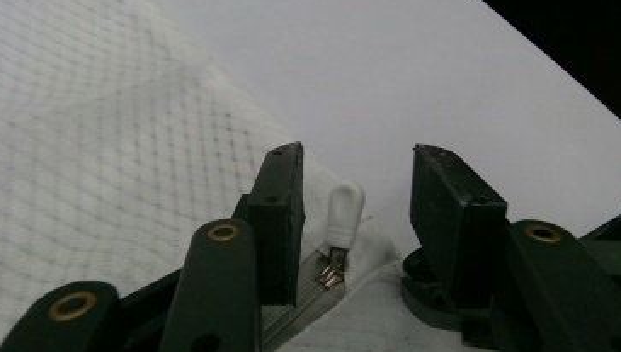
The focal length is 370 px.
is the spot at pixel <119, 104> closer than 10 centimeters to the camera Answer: no
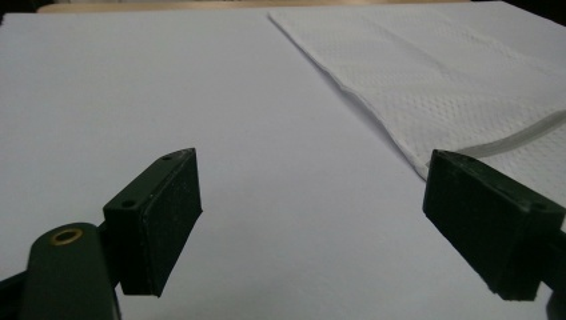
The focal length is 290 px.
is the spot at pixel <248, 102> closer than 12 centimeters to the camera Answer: no
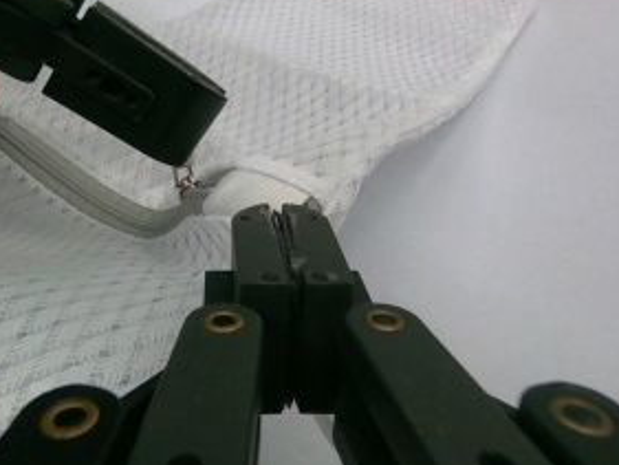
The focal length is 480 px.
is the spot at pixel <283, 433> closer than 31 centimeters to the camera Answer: yes
